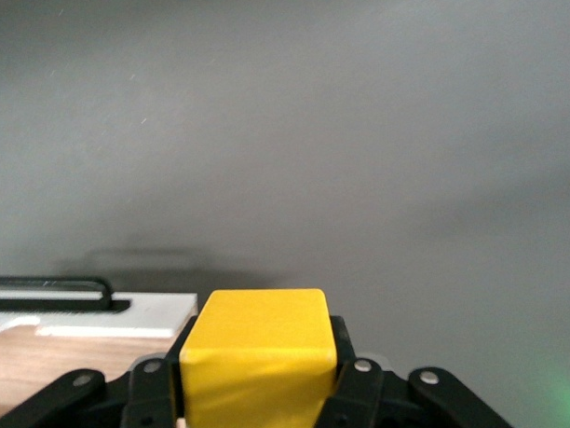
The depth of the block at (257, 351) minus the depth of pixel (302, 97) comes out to -34.9 centimeters.
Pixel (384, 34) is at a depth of 44.0 centimeters.
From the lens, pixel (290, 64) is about 45.1 centimeters away.
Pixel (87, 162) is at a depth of 48.8 centimeters.
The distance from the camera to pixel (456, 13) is 43.3 centimeters.
